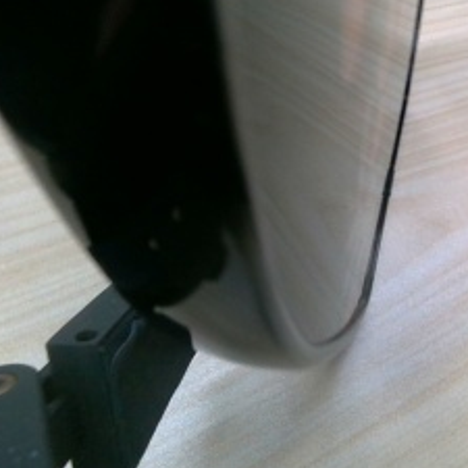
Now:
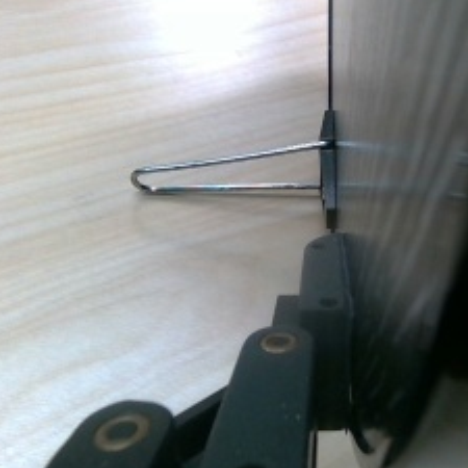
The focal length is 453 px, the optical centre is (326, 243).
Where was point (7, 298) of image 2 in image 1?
[73, 285]
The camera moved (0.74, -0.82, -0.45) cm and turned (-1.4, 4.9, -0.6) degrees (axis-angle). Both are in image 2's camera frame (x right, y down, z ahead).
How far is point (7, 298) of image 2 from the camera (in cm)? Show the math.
Same point in image 1: (73, 285)
Lens distortion: small
With the camera's turn undone = (73, 285) rotated by (1.4, -4.9, 0.6) degrees = (20, 273)
Disparity in y = 273 - 298 = -25 px
Pixels from centre = 273 - 243 = 30 px
Depth = (focal length × move down - pixels from centre × move ahead) / disparity = (453 × (-0.82) - 30 × (-0.45)) / (-25) = (-371.46 - (-13.5)) / (-25) = -357.96 / (-25) = 14.3 cm
